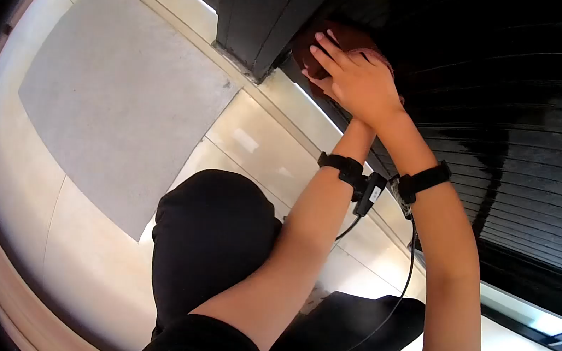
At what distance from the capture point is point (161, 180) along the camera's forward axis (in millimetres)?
475

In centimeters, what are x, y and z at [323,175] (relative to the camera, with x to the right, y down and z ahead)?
(5.5, 0.0, 28.0)

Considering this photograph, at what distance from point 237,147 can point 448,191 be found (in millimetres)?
454

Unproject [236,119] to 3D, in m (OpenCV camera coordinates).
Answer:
(-0.113, -0.138, 0.518)

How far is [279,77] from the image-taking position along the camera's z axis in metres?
0.455

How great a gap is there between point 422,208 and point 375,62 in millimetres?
194

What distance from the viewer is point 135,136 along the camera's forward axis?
45.4 cm

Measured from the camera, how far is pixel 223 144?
1.684 ft

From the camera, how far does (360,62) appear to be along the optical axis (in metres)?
0.246

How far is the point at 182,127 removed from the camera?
1.576 feet

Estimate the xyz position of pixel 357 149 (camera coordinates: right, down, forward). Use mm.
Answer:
(108, -37, 291)

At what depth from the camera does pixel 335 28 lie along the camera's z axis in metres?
0.225

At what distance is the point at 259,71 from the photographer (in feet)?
1.408

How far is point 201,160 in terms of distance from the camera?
1.647 feet
